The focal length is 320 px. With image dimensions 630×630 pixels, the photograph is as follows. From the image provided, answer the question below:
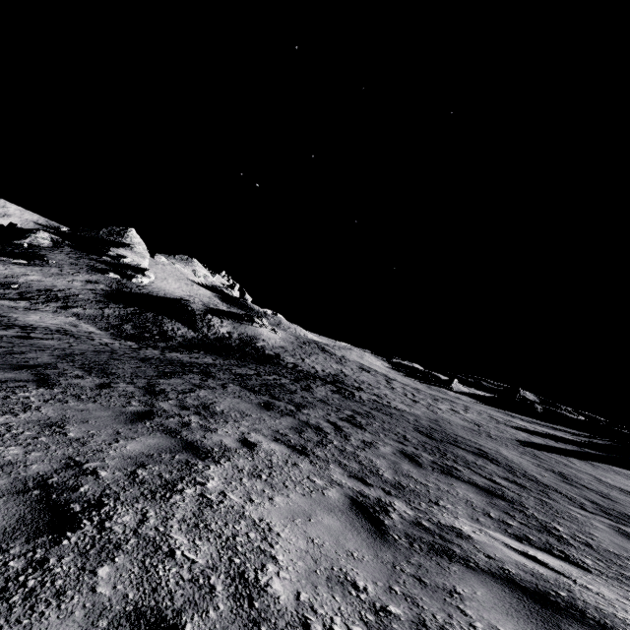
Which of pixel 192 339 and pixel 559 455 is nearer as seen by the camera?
pixel 559 455

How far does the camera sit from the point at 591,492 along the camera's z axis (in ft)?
29.4

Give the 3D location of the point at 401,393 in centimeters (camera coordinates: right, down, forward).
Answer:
(696, 632, 2544)

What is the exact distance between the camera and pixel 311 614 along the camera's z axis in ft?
6.55

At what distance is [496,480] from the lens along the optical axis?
7.49 m

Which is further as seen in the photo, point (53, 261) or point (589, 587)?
point (53, 261)

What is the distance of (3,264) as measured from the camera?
120 ft

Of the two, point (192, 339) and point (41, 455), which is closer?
point (41, 455)

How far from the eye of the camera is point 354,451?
6852 millimetres

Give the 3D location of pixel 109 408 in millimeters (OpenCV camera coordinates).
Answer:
(-3673, 1665, 5637)

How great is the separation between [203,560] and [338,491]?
8.32 ft

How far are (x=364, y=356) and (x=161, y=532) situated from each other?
205 feet

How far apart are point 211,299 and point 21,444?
71915 millimetres

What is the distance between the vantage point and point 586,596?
290 cm

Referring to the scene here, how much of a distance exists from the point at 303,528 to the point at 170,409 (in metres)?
4.52

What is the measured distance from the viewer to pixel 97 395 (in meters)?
6.33

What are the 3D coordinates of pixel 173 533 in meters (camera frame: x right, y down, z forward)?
(-1.09, 1.68, 2.42)

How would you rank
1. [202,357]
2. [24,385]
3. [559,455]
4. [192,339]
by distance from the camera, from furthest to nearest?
[192,339] > [202,357] > [559,455] > [24,385]

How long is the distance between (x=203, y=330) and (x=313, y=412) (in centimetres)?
2778

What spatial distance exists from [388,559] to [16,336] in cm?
1549

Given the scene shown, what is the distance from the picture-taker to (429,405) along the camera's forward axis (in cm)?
2220

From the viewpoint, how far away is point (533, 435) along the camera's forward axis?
21.5 metres

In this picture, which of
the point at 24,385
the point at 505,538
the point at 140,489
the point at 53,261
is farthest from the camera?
the point at 53,261
